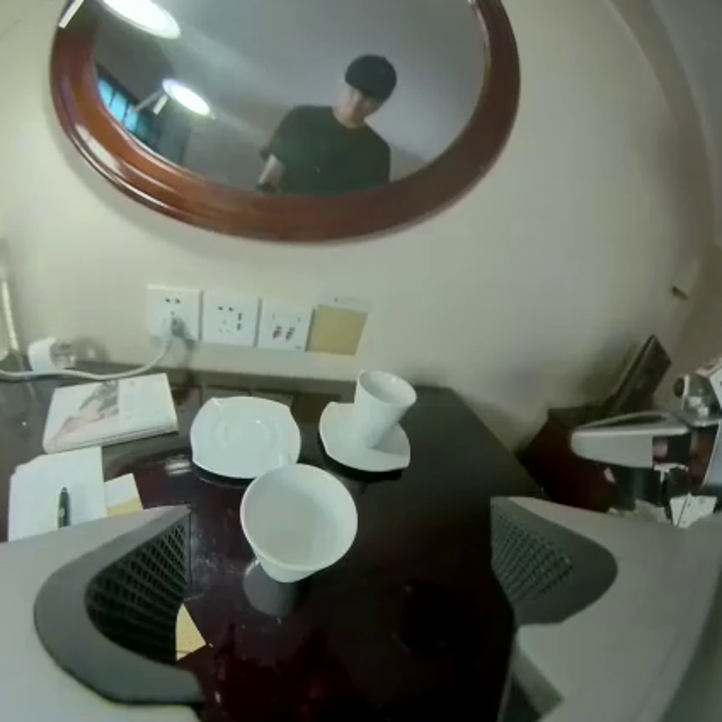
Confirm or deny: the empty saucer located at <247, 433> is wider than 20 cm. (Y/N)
N.

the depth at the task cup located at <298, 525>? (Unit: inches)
It's roughly 8.1 in from the lens.

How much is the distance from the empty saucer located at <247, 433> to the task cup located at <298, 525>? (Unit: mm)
That's roughly 162 mm.

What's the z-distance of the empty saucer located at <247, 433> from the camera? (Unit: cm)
Close to 33.0 cm.

